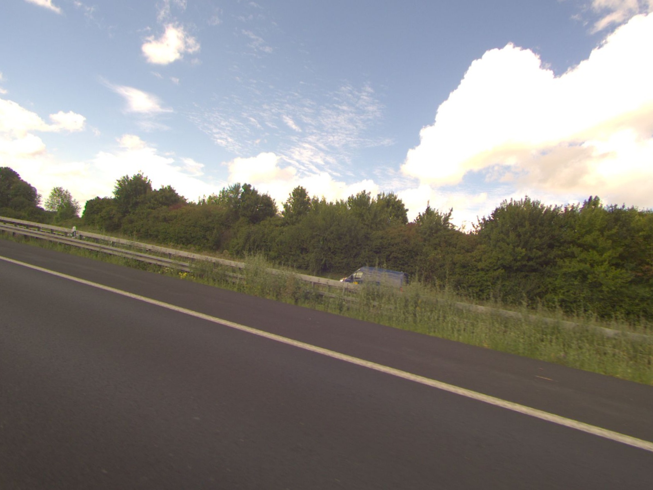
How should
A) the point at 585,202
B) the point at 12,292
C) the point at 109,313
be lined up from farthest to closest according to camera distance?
the point at 585,202
the point at 12,292
the point at 109,313

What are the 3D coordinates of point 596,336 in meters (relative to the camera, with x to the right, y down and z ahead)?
(6.22, 2.04, 8.92)

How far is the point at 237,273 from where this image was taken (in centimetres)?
1446

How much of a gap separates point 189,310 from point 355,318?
452cm

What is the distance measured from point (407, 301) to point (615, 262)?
110 feet

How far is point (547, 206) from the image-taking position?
40.7 metres

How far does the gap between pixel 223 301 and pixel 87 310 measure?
3.29 m

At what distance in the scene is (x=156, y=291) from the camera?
1035 centimetres

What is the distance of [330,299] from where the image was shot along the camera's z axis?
12396mm

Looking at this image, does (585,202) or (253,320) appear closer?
(253,320)

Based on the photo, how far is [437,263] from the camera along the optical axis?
134 ft

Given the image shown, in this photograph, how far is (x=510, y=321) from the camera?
9.93 m

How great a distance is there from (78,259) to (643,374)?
18.1 m

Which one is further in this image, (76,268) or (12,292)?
(76,268)

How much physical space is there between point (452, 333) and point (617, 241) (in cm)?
4115

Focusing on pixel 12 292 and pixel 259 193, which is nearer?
pixel 12 292

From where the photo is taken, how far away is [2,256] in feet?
45.0

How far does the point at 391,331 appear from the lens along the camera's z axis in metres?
8.70

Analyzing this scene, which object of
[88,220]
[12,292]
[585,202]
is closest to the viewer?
[12,292]

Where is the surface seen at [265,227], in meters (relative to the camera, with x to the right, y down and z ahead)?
(-7.81, -2.14, 52.66)

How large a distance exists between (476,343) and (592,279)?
3287cm

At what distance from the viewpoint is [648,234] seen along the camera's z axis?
34846 millimetres

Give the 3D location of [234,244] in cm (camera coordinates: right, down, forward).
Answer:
(-1158, 0, 5160)
